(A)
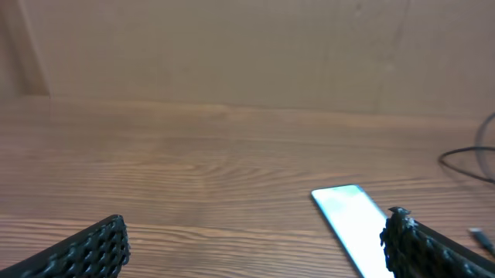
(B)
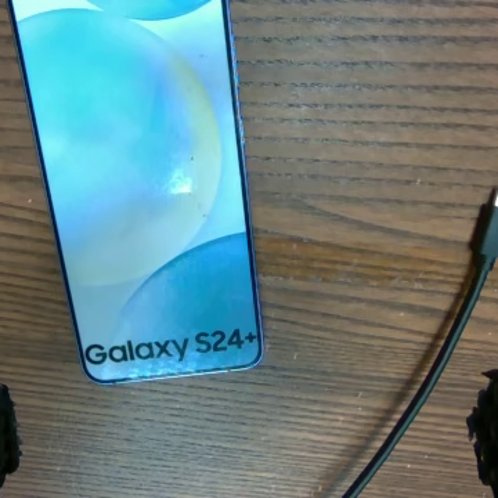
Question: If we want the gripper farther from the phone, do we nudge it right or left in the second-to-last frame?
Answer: Left.

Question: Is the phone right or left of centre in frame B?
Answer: Left.

